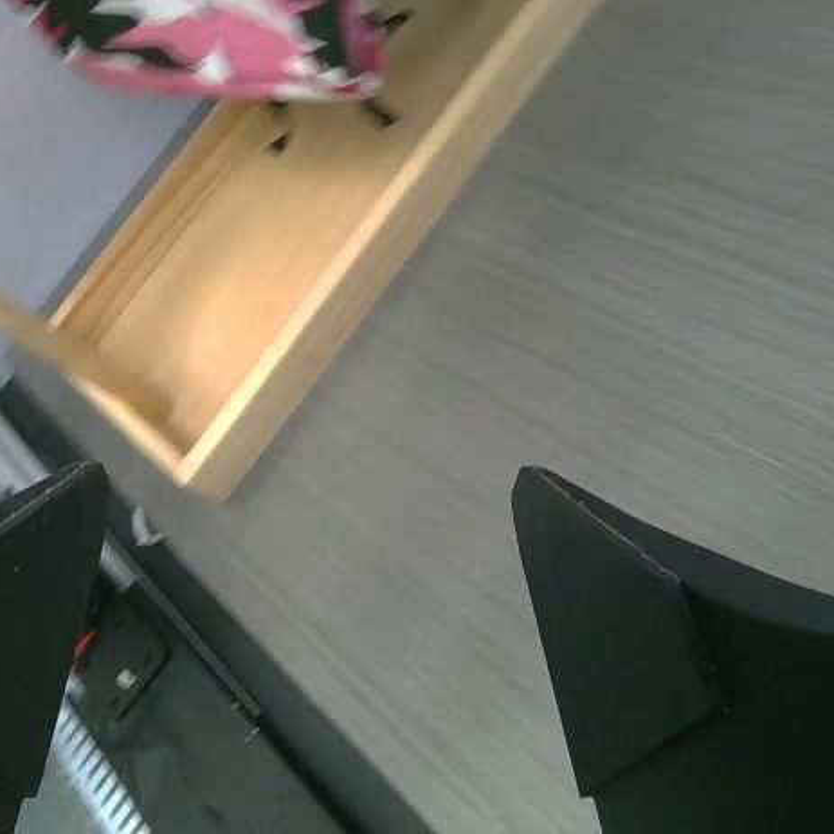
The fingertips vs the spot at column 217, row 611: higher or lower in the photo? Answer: Higher.
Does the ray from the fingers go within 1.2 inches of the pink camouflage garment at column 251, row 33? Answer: No.
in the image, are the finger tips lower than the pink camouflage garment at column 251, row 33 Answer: Yes.
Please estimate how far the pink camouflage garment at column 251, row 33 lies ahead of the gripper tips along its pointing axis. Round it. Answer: 0.36 metres.
